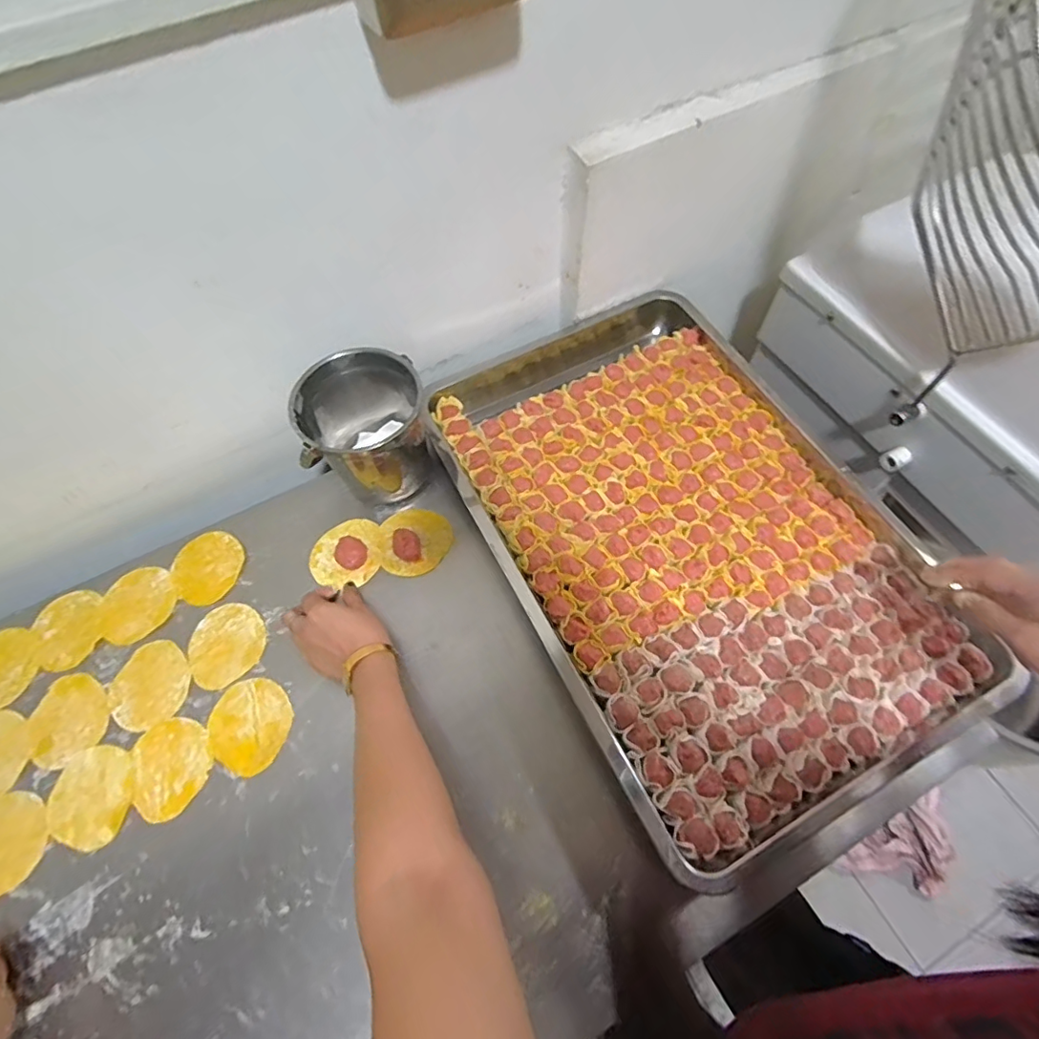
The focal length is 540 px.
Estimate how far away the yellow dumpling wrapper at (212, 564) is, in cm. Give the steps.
Edges: (170, 568), (244, 567)
True size ≈ 8.4 cm
Size in pixels = √((244 - 170)² + (568 - 567)²) = 74 px
Distance from the camera = focal length × true size / size in pixels = 540 × 8.4 / 74 = 61.3 cm
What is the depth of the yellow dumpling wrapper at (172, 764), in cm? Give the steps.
Edges: (172, 718), (172, 820)
True size ≈ 9.8 cm
Size in pixels = 820 - 718 = 102 px
Distance from the camera = focal length × true size / size in pixels = 540 × 9.8 / 102 = 51.9 cm
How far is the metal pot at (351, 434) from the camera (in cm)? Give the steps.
Edges: (372, 347), (372, 508)
True size ≈ 18.2 cm
Size in pixels = 508 - 347 = 161 px
Distance from the camera = focal length × true size / size in pixels = 540 × 18.2 / 161 = 61.0 cm
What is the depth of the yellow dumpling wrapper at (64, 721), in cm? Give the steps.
Edges: (63, 676), (63, 767)
True size ≈ 9.2 cm
Size in pixels = 767 - 676 = 91 px
Distance from the camera = focal length × true size / size in pixels = 540 × 9.2 / 91 = 54.6 cm
